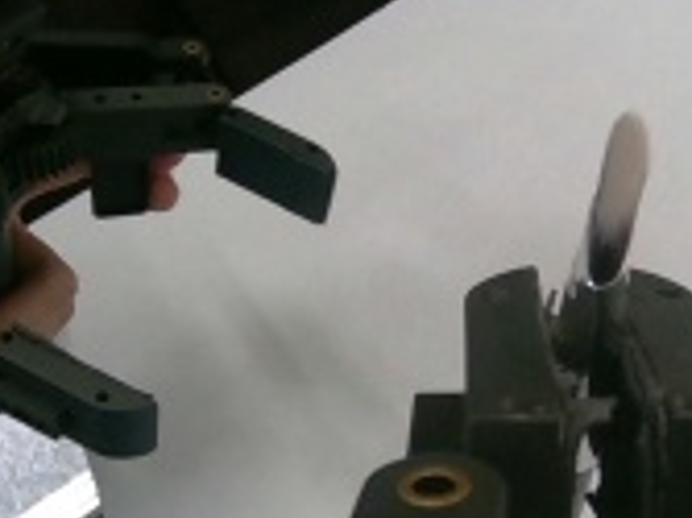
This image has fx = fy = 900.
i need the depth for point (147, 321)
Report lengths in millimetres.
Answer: 433 mm.
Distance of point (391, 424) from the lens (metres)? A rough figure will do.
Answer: Close to 0.32 m.
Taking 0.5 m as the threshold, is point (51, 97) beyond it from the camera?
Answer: No
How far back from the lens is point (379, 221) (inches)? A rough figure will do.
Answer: Estimated at 16 in.
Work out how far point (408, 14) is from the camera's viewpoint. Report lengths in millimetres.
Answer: 538 mm or so.
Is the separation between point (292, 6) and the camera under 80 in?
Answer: Yes
